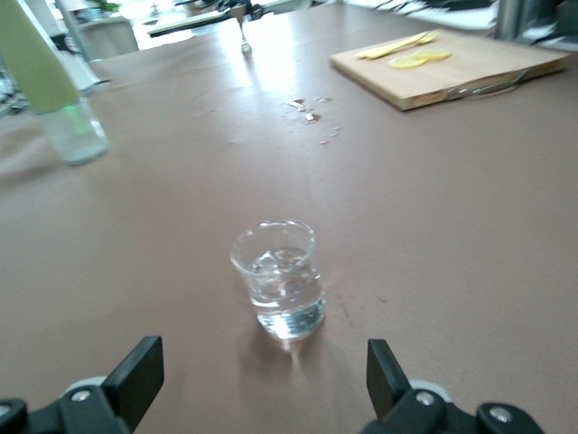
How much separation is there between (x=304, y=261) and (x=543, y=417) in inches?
5.39

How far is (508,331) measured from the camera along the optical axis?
0.630 feet

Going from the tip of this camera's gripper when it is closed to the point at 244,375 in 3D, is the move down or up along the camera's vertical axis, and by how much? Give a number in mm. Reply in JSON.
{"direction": "down", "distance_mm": 31}

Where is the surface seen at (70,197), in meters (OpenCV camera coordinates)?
(-0.283, -0.027, 0.445)

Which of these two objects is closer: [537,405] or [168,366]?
[537,405]

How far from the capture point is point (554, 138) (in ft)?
1.12

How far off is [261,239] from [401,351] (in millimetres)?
122

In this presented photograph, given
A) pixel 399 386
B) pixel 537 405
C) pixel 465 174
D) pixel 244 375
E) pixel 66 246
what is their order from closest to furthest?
1. pixel 399 386
2. pixel 537 405
3. pixel 244 375
4. pixel 465 174
5. pixel 66 246

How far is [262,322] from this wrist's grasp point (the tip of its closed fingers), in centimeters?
5.8

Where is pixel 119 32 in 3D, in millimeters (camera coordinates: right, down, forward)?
(-1159, -1258, 2336)

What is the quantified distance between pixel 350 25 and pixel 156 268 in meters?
1.03

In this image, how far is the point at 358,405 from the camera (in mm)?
176

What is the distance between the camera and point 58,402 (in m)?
0.10

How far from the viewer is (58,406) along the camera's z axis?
0.324ft

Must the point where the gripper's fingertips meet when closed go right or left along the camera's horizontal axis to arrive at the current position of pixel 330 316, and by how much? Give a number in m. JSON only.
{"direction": "right", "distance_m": 0.036}

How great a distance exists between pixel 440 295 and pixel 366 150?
215mm

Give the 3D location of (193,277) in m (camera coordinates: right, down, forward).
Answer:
(-0.078, 0.047, 0.279)

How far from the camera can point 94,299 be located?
27.9 cm

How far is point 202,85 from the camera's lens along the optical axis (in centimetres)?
79.8

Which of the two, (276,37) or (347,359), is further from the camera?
(276,37)

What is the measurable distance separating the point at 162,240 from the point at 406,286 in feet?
0.73

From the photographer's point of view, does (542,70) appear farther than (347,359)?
Yes

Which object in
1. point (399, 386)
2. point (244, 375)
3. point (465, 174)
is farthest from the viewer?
point (465, 174)

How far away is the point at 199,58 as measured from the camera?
1.10 meters

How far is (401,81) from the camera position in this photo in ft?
1.65

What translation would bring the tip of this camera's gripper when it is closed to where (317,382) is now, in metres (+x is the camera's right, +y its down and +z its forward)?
(0.025, 0.029, 0.026)

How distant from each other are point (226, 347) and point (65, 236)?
0.26 metres
